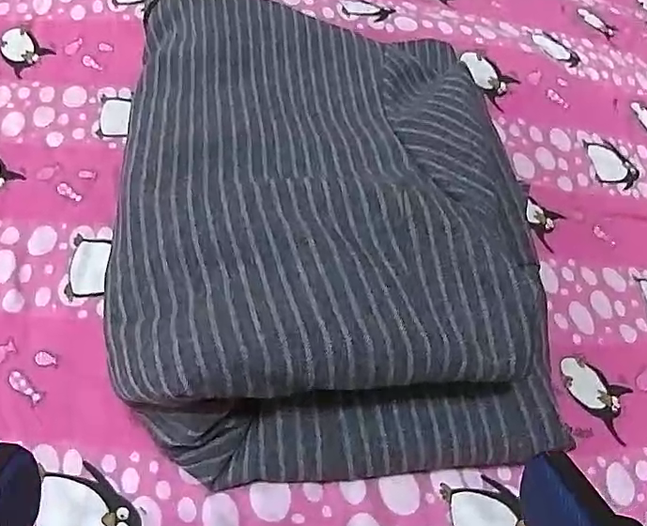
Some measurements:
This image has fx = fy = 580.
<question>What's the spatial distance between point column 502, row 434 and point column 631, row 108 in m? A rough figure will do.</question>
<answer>~0.40 meters</answer>
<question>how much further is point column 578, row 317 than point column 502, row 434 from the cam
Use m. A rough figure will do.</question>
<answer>~0.09 meters</answer>
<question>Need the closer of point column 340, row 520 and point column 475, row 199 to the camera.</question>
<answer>point column 340, row 520</answer>
